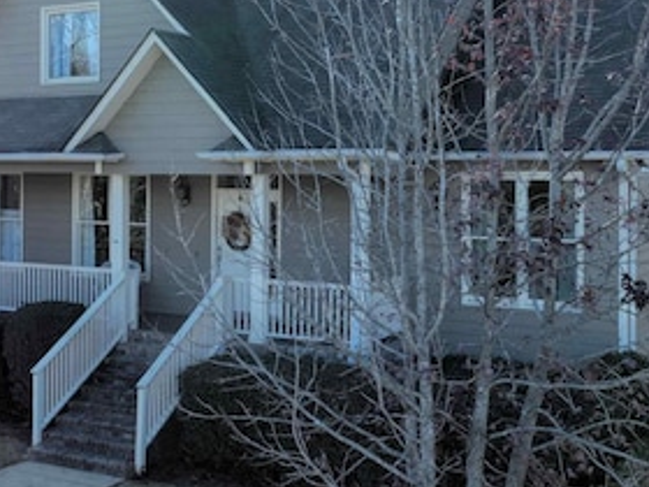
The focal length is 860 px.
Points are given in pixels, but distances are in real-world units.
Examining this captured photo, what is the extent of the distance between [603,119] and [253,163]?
703 cm

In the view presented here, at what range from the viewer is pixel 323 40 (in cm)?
512

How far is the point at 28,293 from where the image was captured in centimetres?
1345

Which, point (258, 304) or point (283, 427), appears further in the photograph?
point (258, 304)

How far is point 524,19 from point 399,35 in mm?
760

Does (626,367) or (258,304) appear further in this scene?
(258,304)

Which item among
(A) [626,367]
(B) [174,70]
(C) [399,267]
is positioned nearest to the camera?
(C) [399,267]

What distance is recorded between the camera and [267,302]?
39.1ft

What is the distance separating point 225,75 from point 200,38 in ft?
2.87

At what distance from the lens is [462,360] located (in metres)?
9.72

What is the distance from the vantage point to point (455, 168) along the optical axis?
6.27m

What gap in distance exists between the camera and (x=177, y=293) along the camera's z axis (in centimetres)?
1401

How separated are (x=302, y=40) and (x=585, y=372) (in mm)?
7322

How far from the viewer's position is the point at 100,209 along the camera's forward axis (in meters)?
14.6

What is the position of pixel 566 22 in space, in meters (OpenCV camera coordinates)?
(1.38, -1.28, 4.93)

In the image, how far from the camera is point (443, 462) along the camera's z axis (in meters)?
7.67

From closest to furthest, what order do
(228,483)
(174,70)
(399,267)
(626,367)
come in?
(399,267)
(626,367)
(228,483)
(174,70)

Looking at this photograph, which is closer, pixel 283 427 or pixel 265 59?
pixel 283 427

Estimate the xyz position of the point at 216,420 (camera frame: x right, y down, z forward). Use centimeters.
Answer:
(-124, 199, 987)

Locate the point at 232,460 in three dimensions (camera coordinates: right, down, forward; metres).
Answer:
(-1.05, 2.42, 9.84)

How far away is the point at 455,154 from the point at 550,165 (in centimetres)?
98

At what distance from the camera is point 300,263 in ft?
41.3

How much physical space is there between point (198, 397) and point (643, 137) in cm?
582
